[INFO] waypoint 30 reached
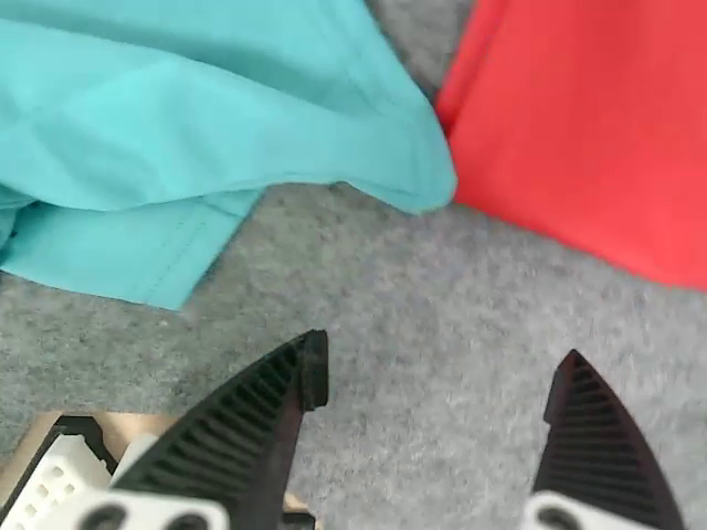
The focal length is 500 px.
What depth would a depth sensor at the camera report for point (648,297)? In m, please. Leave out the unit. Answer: 0.225
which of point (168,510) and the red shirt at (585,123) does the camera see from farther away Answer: red shirt at (585,123)
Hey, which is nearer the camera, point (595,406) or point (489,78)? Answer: point (595,406)
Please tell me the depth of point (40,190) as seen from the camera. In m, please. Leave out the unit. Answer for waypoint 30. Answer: 0.171
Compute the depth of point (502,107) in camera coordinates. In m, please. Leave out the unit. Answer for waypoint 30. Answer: 0.174
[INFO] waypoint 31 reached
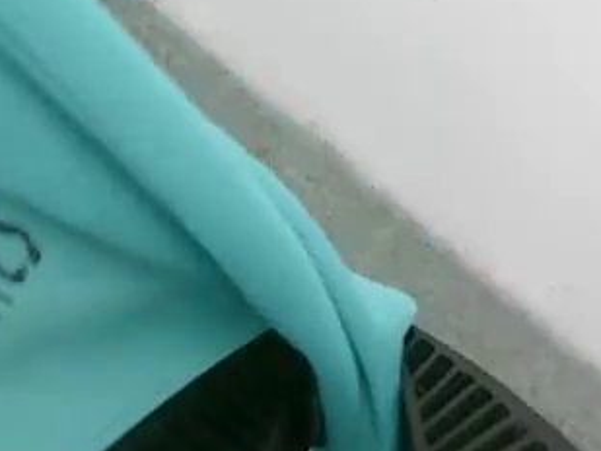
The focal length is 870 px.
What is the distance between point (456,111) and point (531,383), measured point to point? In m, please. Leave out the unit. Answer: 0.202
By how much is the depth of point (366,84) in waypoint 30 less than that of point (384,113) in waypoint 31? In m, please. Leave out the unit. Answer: 0.399
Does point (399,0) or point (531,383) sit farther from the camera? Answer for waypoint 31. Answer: point (531,383)
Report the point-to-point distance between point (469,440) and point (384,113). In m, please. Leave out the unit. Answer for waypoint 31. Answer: 0.491
